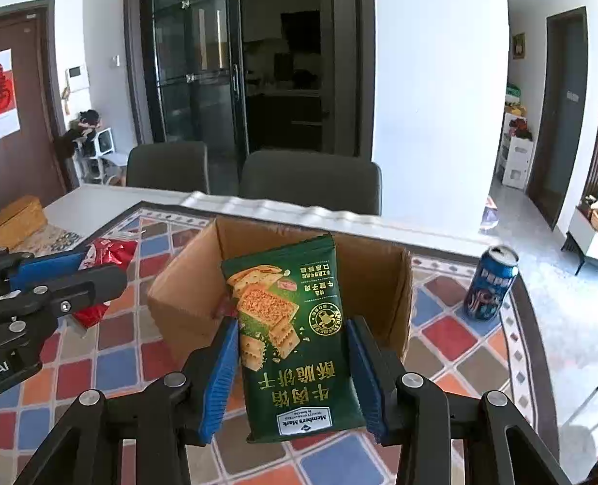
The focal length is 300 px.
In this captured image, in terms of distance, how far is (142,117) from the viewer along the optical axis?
168.2cm

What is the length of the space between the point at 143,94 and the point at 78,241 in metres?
1.496

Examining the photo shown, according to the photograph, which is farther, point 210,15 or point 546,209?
point 546,209

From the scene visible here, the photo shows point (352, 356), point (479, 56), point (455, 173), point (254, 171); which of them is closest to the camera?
point (352, 356)

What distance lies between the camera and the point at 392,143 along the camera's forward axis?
1.255m

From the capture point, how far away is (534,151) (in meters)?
2.412

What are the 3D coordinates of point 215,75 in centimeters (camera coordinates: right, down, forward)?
(-47.8, -96.4, 147.8)

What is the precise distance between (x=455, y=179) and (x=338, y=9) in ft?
3.342

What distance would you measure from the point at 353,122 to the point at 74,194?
132.6cm

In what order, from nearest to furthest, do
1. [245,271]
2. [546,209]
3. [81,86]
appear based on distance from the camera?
[245,271], [81,86], [546,209]

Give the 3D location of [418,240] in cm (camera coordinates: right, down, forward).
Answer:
(24.8, -0.5, 58.4)

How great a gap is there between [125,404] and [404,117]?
1.356 meters

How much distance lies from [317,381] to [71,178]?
2494 mm

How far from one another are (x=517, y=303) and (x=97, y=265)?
562 millimetres

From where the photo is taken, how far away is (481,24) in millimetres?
814

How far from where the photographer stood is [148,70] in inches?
60.59

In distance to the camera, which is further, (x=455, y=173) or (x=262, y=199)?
(x=455, y=173)

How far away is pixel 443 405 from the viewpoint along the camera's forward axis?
0.201 ft

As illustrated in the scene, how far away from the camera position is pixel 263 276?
119 millimetres

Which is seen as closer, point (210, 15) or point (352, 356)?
point (352, 356)

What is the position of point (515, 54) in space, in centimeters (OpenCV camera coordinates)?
(287.2, -248.5, 255.9)

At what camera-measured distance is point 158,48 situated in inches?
57.81

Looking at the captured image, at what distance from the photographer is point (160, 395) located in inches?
2.52
